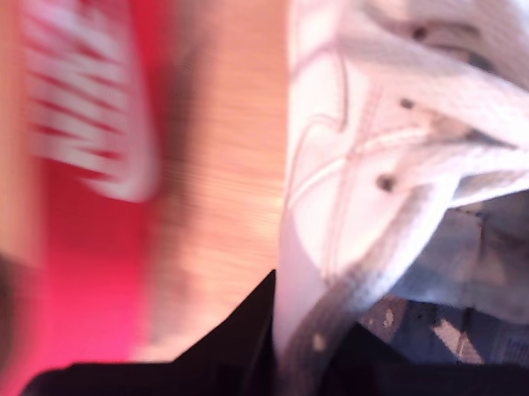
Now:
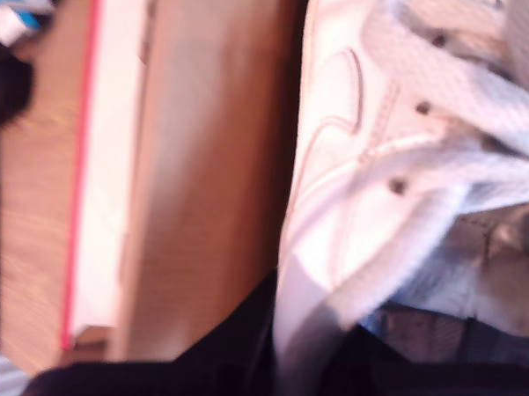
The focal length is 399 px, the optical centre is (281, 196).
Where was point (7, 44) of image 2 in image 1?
out of view
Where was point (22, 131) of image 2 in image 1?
out of view
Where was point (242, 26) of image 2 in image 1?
out of view
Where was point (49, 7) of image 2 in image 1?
out of view
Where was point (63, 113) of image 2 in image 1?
out of view
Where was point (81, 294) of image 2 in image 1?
out of view
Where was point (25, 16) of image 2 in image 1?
out of view
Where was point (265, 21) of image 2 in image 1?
out of view
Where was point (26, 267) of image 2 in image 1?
out of view
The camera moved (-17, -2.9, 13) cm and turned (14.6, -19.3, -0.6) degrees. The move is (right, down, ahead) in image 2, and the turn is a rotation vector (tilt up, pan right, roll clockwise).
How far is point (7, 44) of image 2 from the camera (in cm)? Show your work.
Same point in image 1: out of view, so can't triangulate
Estimated depth ≈ 45.7 cm
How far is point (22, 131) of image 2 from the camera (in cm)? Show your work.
Same point in image 1: out of view, so can't triangulate
Estimated depth ≈ 49.0 cm
